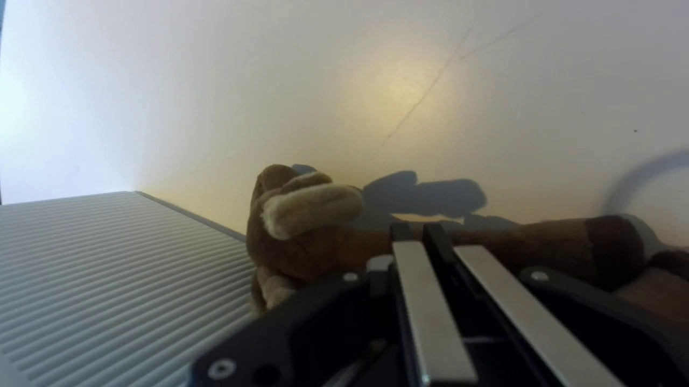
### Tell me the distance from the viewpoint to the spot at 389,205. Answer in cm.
22.2 centimetres or so.

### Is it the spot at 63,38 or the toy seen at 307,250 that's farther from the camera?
Farther: the spot at 63,38

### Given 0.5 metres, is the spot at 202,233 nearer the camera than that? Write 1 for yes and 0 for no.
1

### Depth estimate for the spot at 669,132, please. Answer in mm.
Around 154 millimetres.

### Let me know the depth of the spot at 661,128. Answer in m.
About 0.155 metres.

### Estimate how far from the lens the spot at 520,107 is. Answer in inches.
Close to 7.0 inches.

